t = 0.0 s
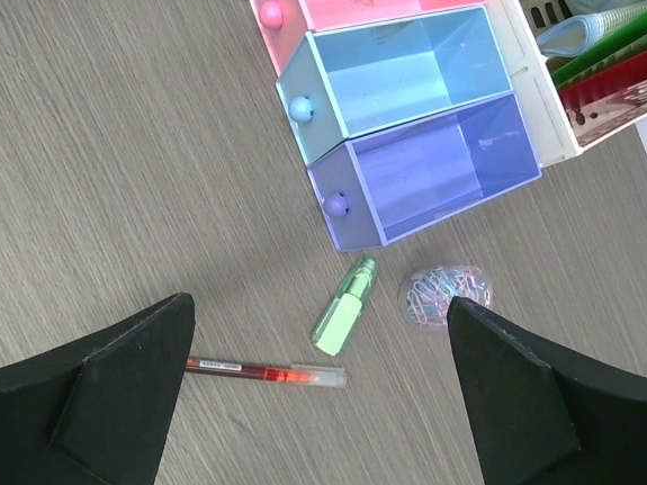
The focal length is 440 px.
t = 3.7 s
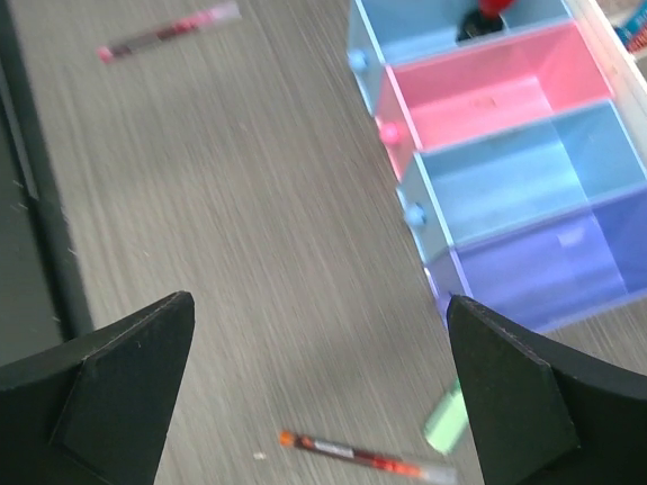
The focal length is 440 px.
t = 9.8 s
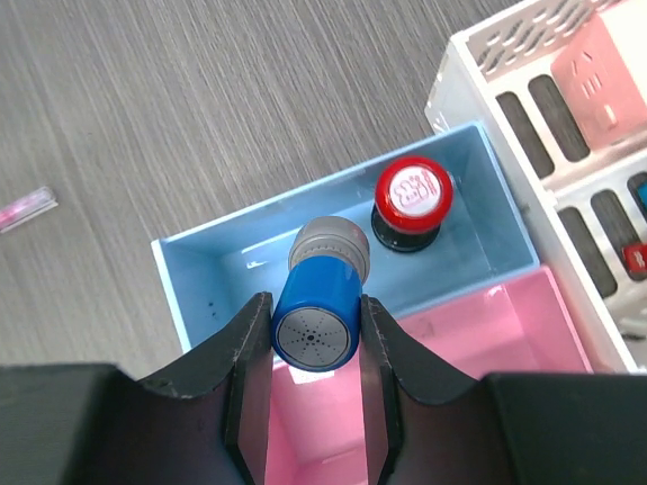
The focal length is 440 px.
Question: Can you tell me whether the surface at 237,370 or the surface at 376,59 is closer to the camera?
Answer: the surface at 237,370

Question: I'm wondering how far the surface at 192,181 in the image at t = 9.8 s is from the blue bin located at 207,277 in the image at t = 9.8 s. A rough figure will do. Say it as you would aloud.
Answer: seven centimetres

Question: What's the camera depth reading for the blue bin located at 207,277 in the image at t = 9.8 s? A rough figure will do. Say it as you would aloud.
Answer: twenty-five centimetres

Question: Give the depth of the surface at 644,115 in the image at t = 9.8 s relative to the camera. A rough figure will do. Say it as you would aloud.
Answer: twenty-one centimetres

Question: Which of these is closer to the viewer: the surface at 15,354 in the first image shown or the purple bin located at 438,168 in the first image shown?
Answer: the surface at 15,354 in the first image shown

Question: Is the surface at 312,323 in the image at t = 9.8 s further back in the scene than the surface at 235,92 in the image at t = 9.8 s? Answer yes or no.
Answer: no

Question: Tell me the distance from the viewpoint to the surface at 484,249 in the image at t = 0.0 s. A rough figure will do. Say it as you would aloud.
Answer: forty-two centimetres

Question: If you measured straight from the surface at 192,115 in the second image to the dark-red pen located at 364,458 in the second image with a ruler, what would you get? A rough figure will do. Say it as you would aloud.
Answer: thirty-four centimetres

